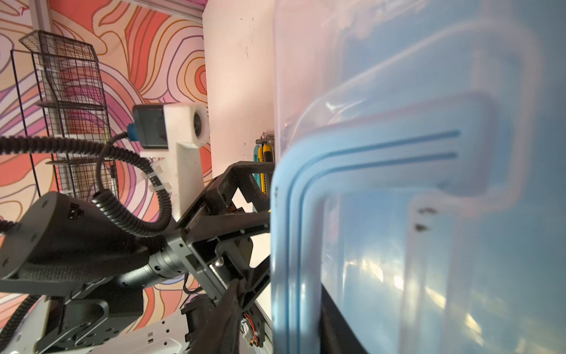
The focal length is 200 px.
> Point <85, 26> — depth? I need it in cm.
Maybe 52.8 cm.
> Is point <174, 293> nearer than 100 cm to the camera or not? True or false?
true
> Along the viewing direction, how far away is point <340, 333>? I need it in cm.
About 6.1 cm from the camera.
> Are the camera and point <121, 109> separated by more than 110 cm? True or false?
false
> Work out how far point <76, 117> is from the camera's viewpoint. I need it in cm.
Depth: 51.1 cm.
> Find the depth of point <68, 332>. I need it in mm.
Estimated at 173 mm.
